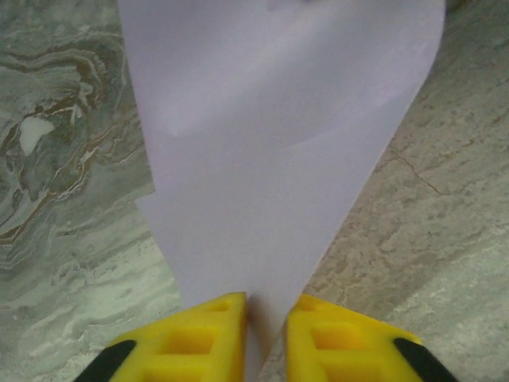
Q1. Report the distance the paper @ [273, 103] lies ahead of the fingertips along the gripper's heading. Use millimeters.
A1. 58

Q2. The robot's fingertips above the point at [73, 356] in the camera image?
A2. yes

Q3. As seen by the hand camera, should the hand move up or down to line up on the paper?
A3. up

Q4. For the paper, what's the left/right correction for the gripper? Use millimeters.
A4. right by 4

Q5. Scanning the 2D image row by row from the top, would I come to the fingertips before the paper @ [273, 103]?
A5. no

